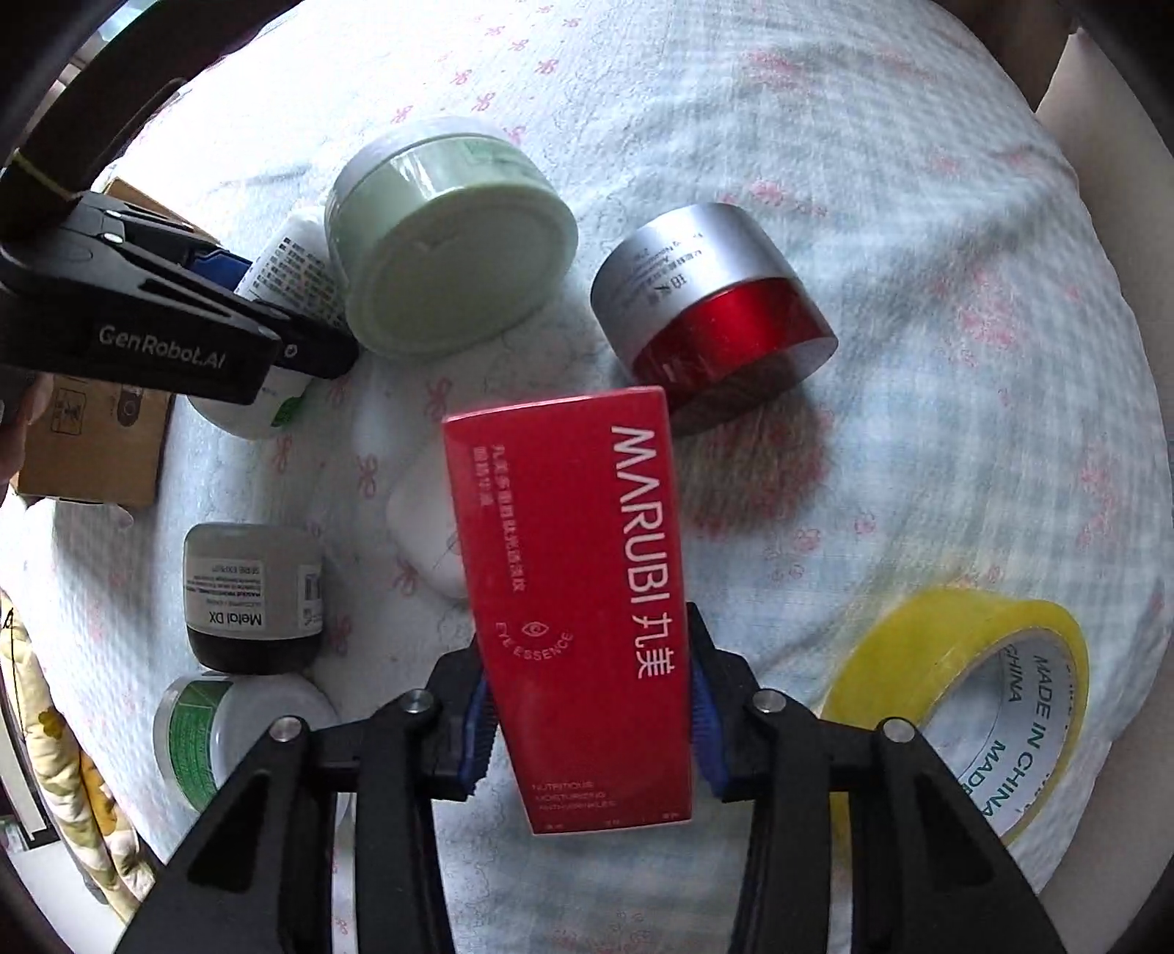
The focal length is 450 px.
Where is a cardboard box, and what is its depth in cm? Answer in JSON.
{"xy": [564, 501], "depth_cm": 7.8}
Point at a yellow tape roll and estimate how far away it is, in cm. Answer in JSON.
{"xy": [943, 634], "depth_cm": 8.3}
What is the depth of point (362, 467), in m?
0.145
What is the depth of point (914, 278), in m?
0.109
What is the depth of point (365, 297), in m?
0.093
